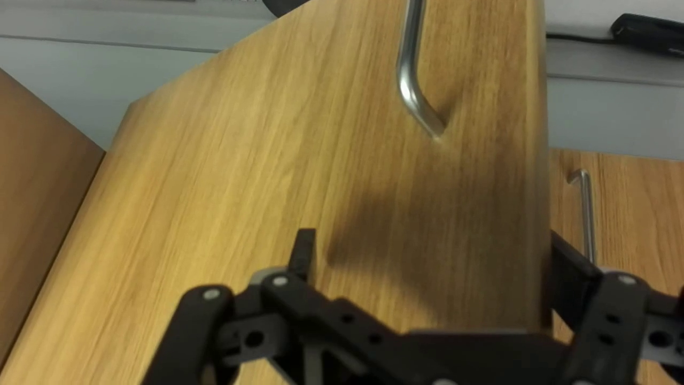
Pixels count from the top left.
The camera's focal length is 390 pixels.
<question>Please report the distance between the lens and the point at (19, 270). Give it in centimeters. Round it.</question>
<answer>37 centimeters.</answer>
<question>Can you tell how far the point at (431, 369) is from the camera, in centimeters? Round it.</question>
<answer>7 centimeters.</answer>
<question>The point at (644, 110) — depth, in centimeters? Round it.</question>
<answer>81 centimeters.</answer>
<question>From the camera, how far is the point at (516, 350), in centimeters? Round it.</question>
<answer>9 centimeters.</answer>
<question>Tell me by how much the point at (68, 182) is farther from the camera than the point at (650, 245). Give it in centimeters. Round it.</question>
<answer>7 centimeters.</answer>
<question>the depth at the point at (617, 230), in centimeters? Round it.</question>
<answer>35 centimeters.</answer>
